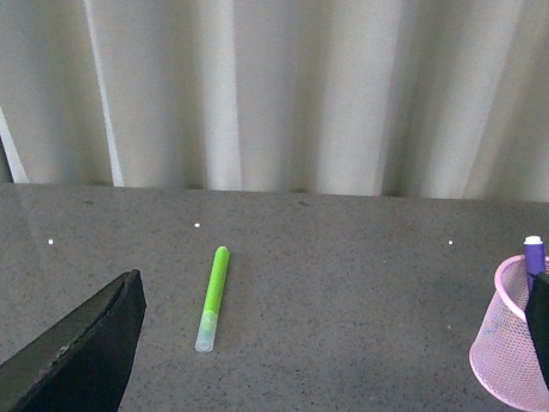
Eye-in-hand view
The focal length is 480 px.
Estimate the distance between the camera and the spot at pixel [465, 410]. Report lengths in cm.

38.6

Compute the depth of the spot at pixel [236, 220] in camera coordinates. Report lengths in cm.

59.5

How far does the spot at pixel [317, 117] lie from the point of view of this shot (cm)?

61.7

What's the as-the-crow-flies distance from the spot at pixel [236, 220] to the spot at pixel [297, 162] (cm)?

12.8

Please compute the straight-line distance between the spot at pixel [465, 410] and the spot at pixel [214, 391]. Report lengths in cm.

20.5

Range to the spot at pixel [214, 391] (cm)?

39.5

